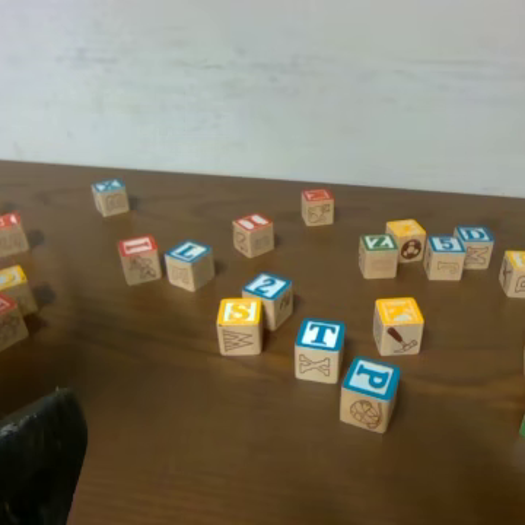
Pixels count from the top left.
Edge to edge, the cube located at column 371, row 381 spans 32 millimeters.
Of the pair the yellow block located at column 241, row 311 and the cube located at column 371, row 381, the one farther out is the yellow block.
